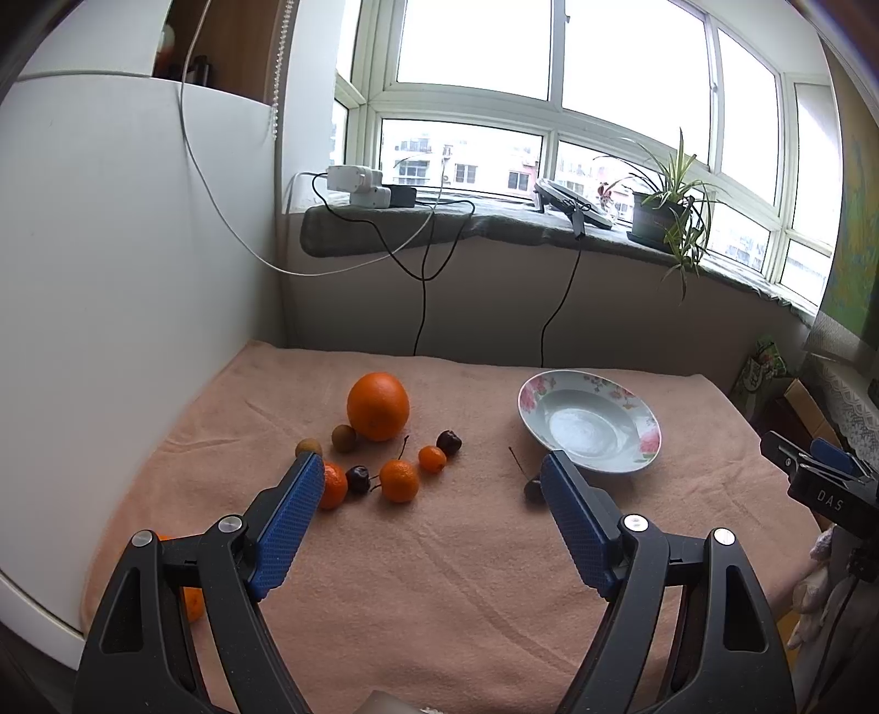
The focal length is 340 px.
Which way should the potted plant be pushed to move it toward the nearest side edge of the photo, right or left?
right
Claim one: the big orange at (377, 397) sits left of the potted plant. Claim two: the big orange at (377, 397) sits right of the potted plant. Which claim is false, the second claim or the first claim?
the second claim
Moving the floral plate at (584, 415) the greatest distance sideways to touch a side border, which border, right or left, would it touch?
left
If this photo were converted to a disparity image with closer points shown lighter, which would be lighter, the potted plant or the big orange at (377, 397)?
the big orange
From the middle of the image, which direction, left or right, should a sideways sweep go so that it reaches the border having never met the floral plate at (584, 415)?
left
